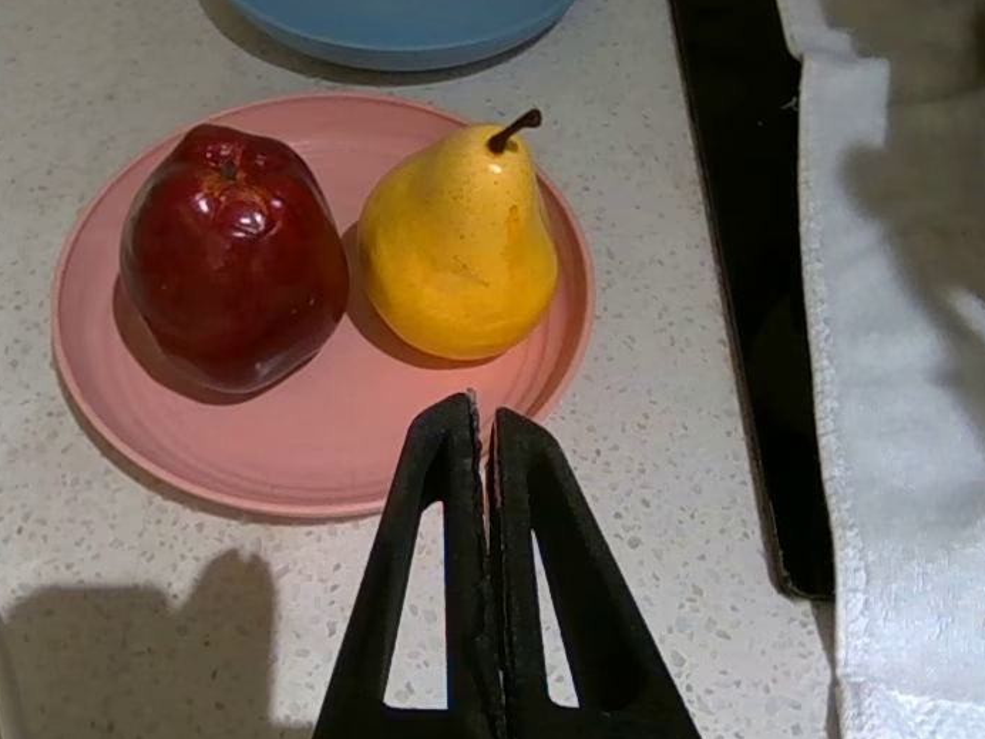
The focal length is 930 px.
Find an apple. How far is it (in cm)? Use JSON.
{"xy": [231, 244], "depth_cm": 26.8}
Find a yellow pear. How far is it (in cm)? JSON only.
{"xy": [459, 255], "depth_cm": 28.8}
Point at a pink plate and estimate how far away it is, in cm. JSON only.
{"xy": [288, 450], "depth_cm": 31.6}
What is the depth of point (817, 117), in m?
0.398
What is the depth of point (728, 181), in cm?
39.3
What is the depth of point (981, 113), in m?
0.395
